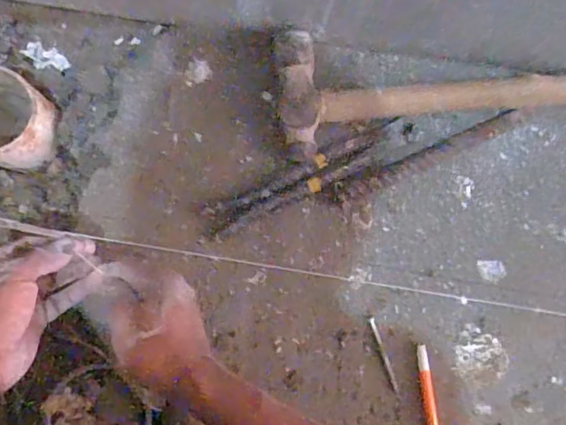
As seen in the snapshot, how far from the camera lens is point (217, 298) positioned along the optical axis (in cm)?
50.1

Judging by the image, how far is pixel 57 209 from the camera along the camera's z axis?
1.767ft

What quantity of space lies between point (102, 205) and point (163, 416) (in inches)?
8.22

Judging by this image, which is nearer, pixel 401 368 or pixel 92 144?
pixel 401 368

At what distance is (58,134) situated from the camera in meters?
0.56

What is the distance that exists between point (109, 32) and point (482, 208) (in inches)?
16.41

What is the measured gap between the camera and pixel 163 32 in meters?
0.53

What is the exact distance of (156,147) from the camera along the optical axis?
520mm

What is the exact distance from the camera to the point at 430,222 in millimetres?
500

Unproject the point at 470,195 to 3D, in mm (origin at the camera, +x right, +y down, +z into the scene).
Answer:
(181, -16, 504)

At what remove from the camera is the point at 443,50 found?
499 mm

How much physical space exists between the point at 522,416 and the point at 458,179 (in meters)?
0.23

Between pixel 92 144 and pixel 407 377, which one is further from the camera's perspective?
pixel 92 144

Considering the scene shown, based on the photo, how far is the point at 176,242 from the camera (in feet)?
1.67

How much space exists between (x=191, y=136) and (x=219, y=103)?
4.3 cm

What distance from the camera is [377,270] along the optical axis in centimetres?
49.6

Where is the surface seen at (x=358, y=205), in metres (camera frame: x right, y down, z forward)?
(0.072, -0.006, 0.500)

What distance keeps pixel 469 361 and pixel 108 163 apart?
39.3 cm

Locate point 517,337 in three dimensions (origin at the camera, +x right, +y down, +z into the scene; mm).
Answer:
(218, 116, 484)

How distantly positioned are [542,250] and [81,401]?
45.9cm
